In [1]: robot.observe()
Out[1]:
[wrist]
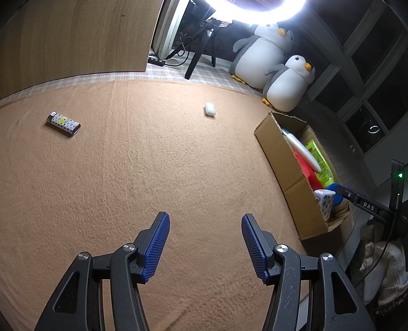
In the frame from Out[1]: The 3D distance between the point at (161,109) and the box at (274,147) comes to 9 in.
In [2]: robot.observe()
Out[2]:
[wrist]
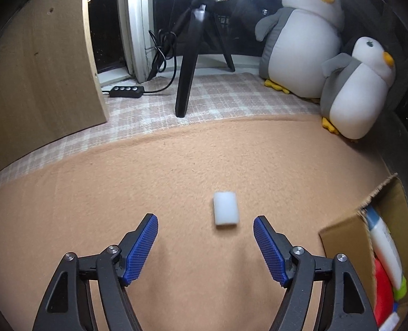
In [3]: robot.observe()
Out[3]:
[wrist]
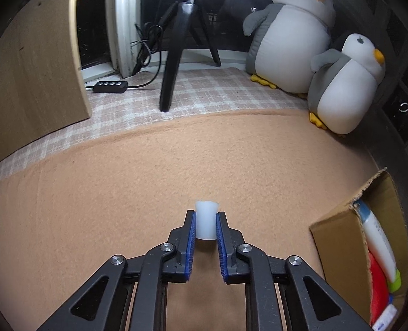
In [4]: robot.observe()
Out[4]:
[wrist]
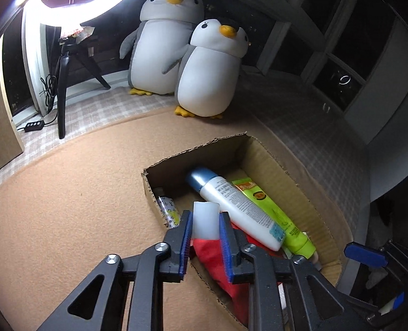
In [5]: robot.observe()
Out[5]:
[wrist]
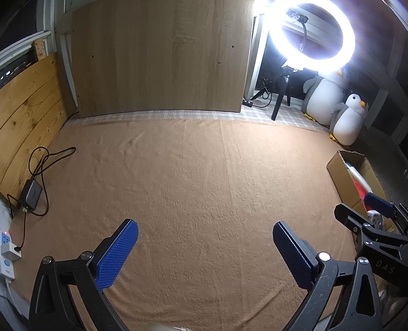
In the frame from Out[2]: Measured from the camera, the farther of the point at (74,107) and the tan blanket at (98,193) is the point at (74,107).
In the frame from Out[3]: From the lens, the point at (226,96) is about 10 in away.
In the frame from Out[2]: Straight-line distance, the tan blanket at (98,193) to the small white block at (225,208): 5 in.
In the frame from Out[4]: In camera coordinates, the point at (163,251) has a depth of 3 in.
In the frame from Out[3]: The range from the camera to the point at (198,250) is 5 in.
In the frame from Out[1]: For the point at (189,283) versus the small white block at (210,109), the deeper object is the small white block at (210,109).
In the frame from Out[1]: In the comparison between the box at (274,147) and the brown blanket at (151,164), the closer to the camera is the brown blanket.
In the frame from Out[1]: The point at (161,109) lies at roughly 12 in from the camera.
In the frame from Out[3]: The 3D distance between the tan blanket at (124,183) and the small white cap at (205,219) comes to 3 in.
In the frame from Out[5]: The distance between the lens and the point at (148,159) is 14 in.
